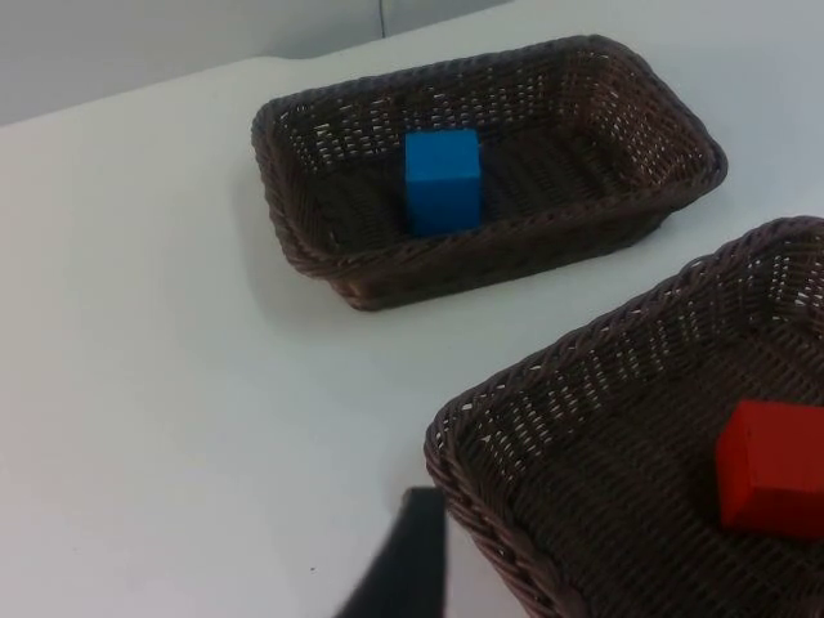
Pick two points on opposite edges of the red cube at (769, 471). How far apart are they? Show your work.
Physical span ≈ 6.6 cm
Opposite edges: (769, 402), (769, 533)
Span in the image = 533 - 402 = 131 px
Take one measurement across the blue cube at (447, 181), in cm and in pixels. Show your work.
Physical span ≈ 5.0 cm
Opposite edges: (406, 184), (482, 180)
Span in the image = sqrt((482 - 406)^2 + (184 - 180)^2) = 76 px
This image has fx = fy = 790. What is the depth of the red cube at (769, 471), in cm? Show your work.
Distance from the camera = focal length * physical span / span in the image = 790 * 6.6 / 131 = 39.8 cm
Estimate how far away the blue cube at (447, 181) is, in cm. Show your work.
Distance from the camera = focal length * physical span / span in the image = 790 * 5.0 / 76 = 52.0 cm
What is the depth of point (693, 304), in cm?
45.6
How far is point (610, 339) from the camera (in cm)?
43.4
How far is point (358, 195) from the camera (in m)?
0.590
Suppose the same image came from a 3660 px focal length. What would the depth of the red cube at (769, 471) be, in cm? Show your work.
Distance from the camera = focal length * physical span / span in the image = 3660 * 6.6 / 131 = 184.4 cm
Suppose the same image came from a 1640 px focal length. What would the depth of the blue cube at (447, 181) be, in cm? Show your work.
Distance from the camera = focal length * physical span / span in the image = 1640 * 5.0 / 76 = 107.9 cm
